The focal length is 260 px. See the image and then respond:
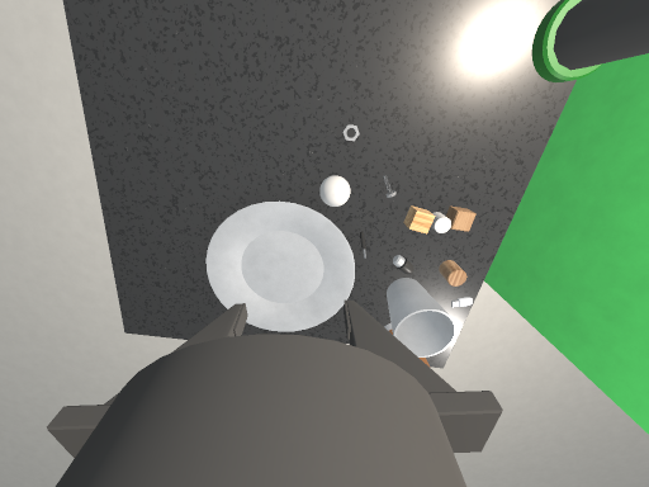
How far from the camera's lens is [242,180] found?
0.38 meters

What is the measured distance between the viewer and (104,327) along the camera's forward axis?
154.0cm

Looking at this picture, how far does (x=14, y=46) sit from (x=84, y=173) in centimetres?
48.2

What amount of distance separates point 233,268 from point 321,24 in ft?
1.16

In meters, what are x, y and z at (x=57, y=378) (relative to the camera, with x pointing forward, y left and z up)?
(1.702, 1.735, -0.878)

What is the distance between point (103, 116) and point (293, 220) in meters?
0.28

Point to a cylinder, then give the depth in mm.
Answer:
(441, 223), 380 mm

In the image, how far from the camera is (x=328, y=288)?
44.4cm

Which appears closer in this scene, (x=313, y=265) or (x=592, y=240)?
(x=313, y=265)

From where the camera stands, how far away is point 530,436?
1.99 meters

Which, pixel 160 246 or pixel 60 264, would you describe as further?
pixel 60 264

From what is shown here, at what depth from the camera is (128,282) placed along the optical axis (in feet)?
1.47

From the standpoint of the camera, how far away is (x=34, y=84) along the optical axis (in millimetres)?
1050

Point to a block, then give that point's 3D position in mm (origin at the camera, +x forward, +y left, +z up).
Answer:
[418,220], at (376, -136, 34)

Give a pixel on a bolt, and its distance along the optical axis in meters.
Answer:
[388, 187], 0.376 meters

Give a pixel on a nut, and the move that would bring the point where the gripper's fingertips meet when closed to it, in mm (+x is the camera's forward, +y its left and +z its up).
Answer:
[355,129], offset (227, -54, 179)

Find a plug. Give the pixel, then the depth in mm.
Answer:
(363, 244), 414 mm

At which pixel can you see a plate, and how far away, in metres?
[280,265], 0.432 metres

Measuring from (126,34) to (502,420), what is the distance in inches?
105.94

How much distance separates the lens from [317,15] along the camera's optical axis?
1.003 ft

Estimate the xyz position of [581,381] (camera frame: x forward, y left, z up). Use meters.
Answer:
(1.749, -1.715, -0.919)

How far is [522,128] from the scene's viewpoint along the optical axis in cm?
35.6
